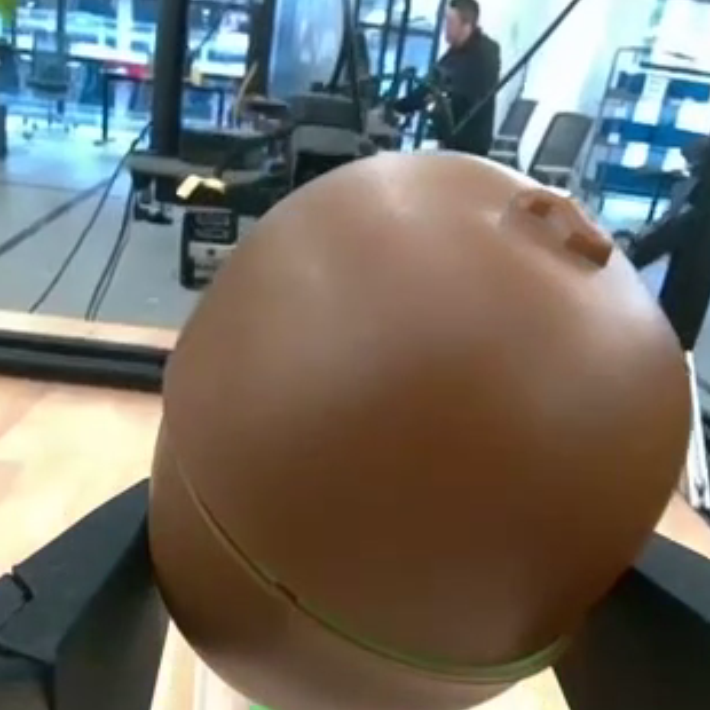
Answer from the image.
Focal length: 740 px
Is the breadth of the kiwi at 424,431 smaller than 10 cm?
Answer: Yes
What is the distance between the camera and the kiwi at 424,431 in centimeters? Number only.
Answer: 6.6
